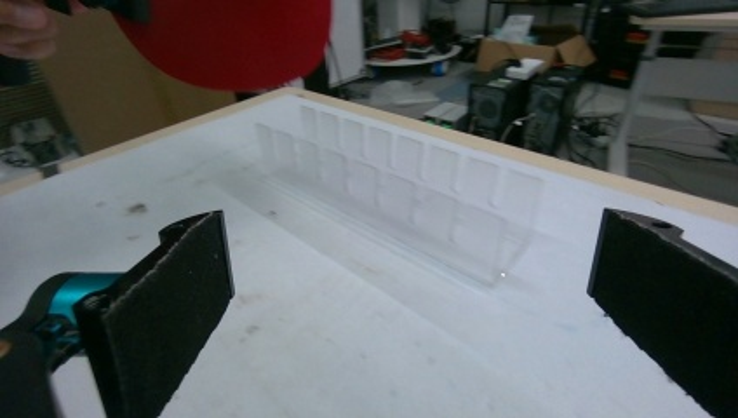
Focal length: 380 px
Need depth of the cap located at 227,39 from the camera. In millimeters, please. I'd say 264mm.
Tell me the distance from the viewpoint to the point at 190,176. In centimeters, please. About 46.5cm.
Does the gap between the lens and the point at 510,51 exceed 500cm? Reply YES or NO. NO.
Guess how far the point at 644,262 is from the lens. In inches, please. I'd estimate 3.0in.
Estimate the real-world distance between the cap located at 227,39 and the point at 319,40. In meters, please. Estimated: 0.070m.
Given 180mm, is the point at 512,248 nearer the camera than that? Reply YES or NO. NO.
